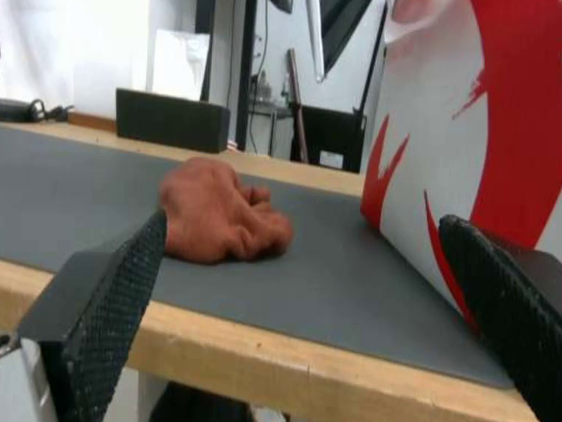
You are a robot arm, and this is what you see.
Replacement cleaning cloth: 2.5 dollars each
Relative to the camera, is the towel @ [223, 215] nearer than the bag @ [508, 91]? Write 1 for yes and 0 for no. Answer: 0
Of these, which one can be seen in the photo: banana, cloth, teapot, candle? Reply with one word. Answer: Cloth
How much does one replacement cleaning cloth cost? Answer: 2.5 dollars
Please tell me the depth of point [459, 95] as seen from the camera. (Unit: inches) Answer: 10.4in
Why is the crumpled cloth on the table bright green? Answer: The crumpled cloth isn't green; it's a reddish-brown or rust color.
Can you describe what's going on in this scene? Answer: A gripper with dark, textured fingers is facing a wooden-edged table covered with a gray mat. A crumpled rust-colored cloth lies on the mat, with a large red and white object to the right. Behind them are a dark box-shaped object and a cluttered background with pale walls.
